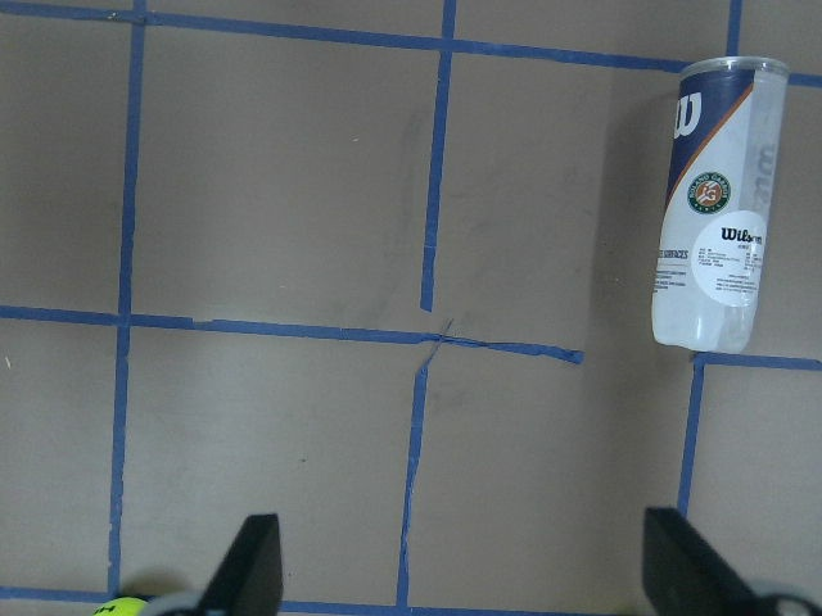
<question>Can you tell me the distance from the gripper's fingers to the can at pixel [714, 212]?
(A) 7.0 in
(B) 29.5 in
(C) 14.4 in</question>
<answer>C</answer>
